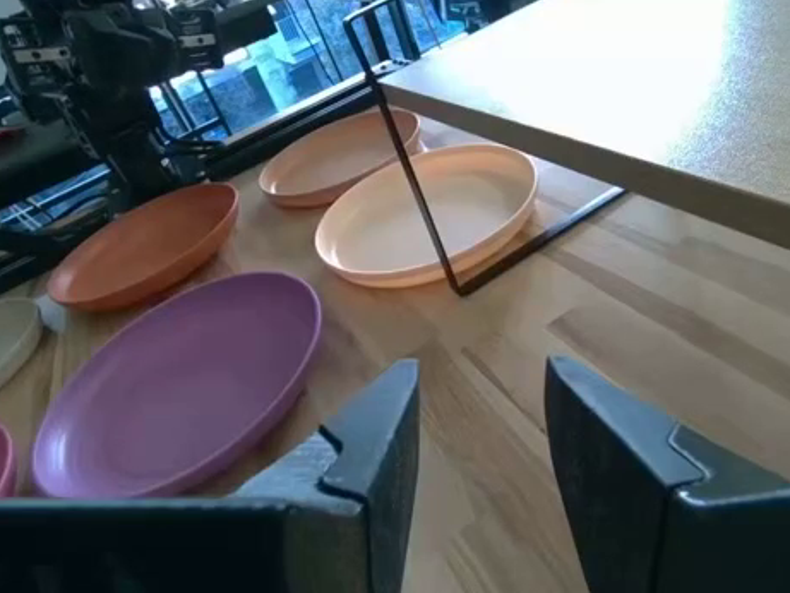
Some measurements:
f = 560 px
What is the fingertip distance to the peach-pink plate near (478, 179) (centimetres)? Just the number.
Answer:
40.9
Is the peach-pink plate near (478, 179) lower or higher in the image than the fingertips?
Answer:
higher
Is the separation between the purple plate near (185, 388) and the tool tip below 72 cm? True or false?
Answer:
true
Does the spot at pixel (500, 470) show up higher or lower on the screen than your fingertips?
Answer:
lower
